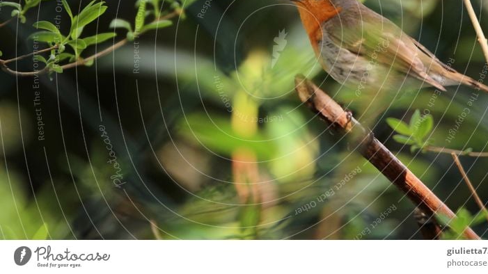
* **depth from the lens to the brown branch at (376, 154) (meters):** 0.44
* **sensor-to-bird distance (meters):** 0.45
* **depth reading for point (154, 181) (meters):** 0.44
